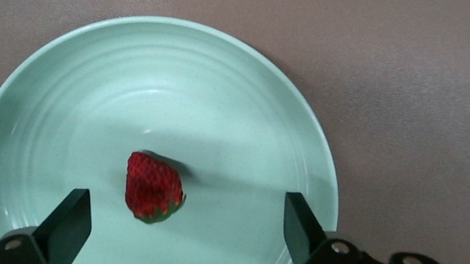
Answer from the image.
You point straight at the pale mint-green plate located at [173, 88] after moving 1.0cm left and 5.8cm up.
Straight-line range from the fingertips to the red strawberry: 2.0cm.
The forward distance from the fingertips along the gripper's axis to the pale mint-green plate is 2.9cm.
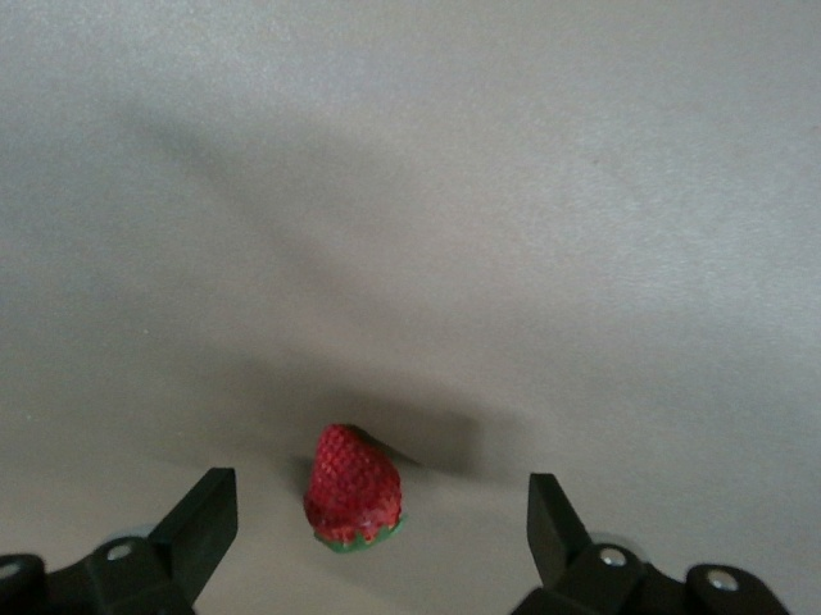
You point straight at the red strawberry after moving 0.8cm left and 0.9cm up.
